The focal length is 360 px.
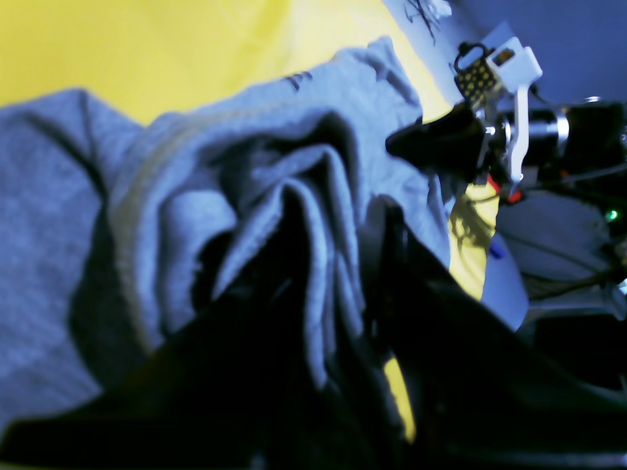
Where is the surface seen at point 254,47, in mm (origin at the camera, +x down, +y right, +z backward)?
(-149, -46, -287)

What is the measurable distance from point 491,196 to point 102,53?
1.722 feet

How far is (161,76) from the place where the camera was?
21.7 cm

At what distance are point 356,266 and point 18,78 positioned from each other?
0.570 feet

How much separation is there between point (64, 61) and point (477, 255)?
426mm

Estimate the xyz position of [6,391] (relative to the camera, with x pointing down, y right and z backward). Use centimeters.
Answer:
(4.9, -9.6, -11.8)

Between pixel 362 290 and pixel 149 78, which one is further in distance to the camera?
pixel 149 78

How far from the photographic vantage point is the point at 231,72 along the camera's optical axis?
25.9cm

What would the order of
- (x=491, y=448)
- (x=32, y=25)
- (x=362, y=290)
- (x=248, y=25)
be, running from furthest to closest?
(x=248, y=25) → (x=32, y=25) → (x=362, y=290) → (x=491, y=448)

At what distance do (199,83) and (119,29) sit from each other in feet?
0.159

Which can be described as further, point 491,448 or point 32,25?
point 32,25

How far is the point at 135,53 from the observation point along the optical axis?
0.691 feet

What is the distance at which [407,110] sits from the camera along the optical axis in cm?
40.5

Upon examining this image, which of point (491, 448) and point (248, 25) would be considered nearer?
point (491, 448)

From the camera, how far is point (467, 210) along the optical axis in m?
0.459

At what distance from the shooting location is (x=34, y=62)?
17.3 cm

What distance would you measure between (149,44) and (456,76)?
79.3cm

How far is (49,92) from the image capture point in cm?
17.3

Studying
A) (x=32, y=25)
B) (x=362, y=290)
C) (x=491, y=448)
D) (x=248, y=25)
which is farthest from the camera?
(x=248, y=25)

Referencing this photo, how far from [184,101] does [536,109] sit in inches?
11.80

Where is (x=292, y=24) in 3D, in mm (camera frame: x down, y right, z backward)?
(-201, -19, -343)

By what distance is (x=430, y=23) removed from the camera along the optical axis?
2.842 feet

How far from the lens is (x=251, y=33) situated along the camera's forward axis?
29.1cm
